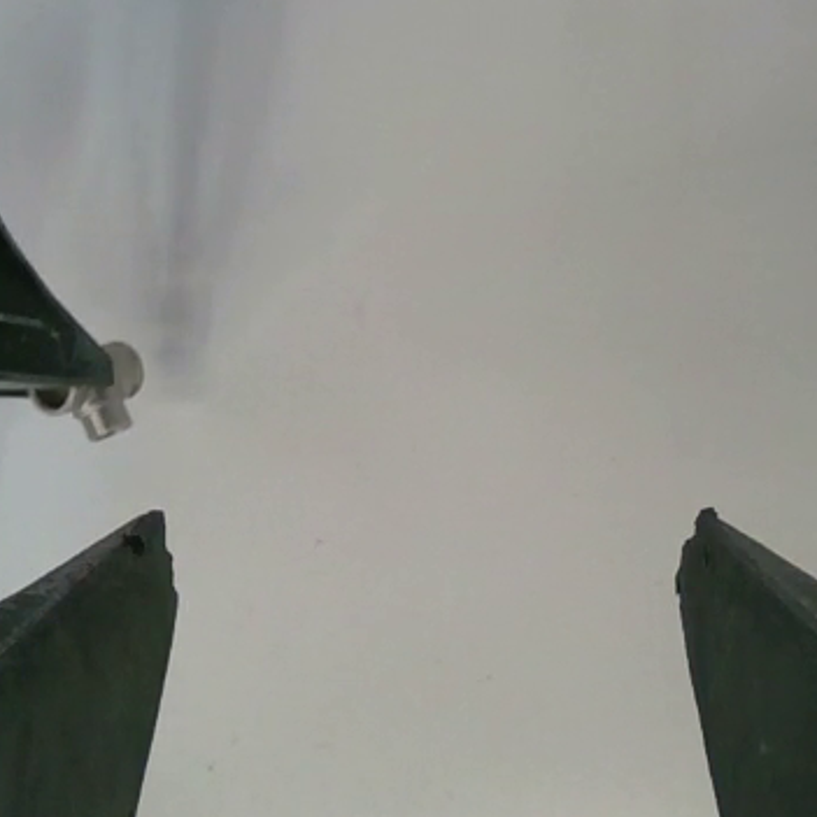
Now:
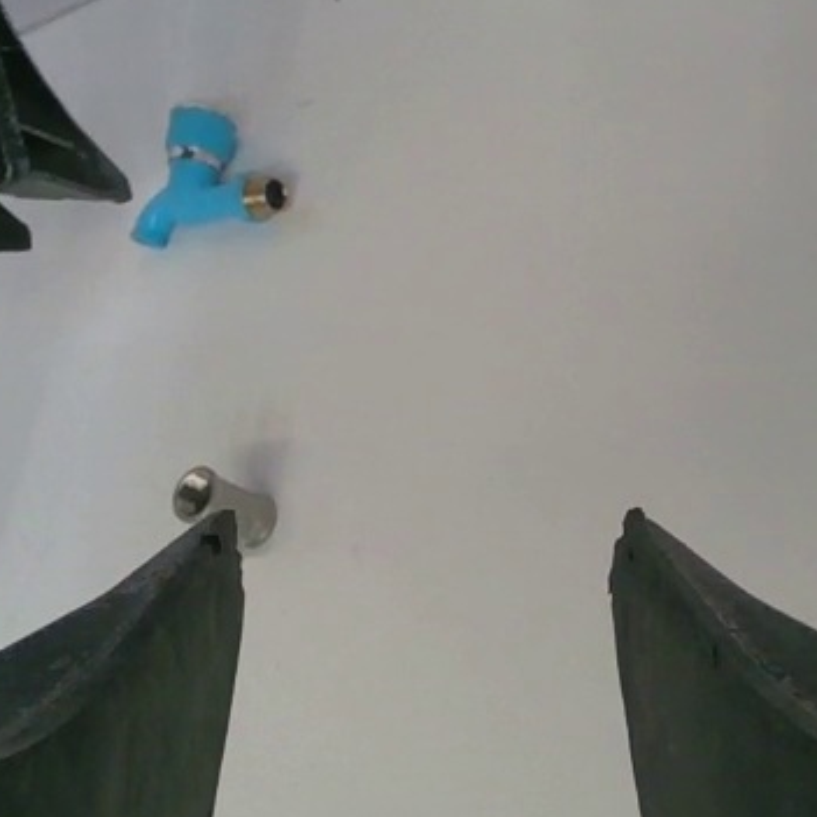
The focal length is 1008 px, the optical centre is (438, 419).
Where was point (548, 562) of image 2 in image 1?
[563, 326]
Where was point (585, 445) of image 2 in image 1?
[608, 190]
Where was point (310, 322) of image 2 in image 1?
[307, 53]
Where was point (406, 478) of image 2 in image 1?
[411, 232]
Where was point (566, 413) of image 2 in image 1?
[588, 151]
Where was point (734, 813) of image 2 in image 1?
on the gripper
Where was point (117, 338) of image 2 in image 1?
[110, 82]
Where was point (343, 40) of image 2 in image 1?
out of view
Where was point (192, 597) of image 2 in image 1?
on the gripper
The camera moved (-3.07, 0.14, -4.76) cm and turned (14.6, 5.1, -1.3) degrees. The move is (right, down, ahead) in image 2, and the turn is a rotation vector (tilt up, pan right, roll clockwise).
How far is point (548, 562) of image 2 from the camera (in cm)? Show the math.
Match in image 1: (563, 326)
Lens distortion: small
With the camera's turn undone = (563, 326) rotated by (-14.6, -5.1, 1.3) degrees = (472, 586)
Disparity in x = 472 - 548 = -76 px
Pixels from centre = 472 - 438 = 34 px
Depth = (focal length * move right - pixels from centre * move ahead) / disparity = (1008 * (-3.07) - 34 * (-4.76)) / (-76) = (-3094.56 - (-161.84)) / (-76) = -2932.72 / (-76) = 38.6 cm
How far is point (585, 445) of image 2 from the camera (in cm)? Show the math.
Match in image 1: (608, 190)
Lens distortion: small
With the camera's turn undone = (608, 190) rotated by (-14.6, -5.1, 1.3) degrees = (516, 455)
Disparity in x = 516 - 585 = -69 px
Pixels from centre = 516 - 438 = 78 px
Depth = (focal length * move right - pixels from centre * move ahead) / disparity = (1008 * (-3.07) - 78 * (-4.76)) / (-69) = (-3094.56 - (-371.28)) / (-69) = -2723.28 / (-69) = 39.5 cm
